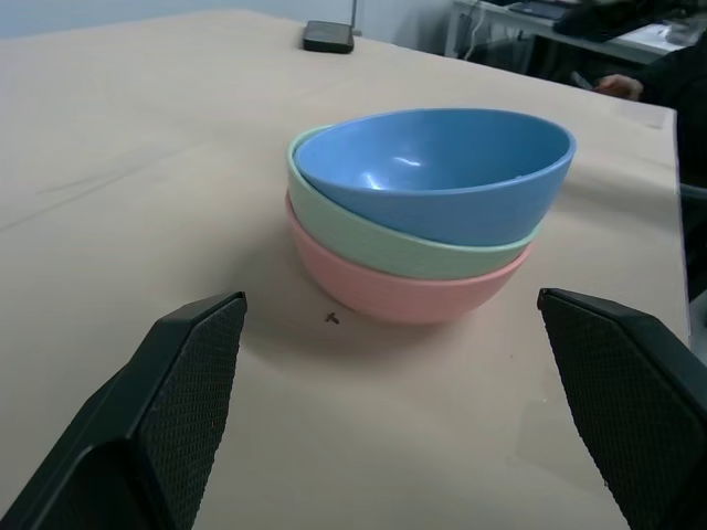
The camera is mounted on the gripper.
3D distance between the green bowl at 382,243 and point 582,338 (cm): 11.3
depth offset point 185,258 relative to point 128,368 (cm): 21.3
depth separation the green bowl at 382,243 to the blue bowl at 443,170 (cm): 9.8
more remote of point 582,338 and point 381,251: point 381,251
greater camera distance (point 306,283, the pink bowl at 382,294): point 306,283
lens-to-point 492,222 distance (cm): 18.6
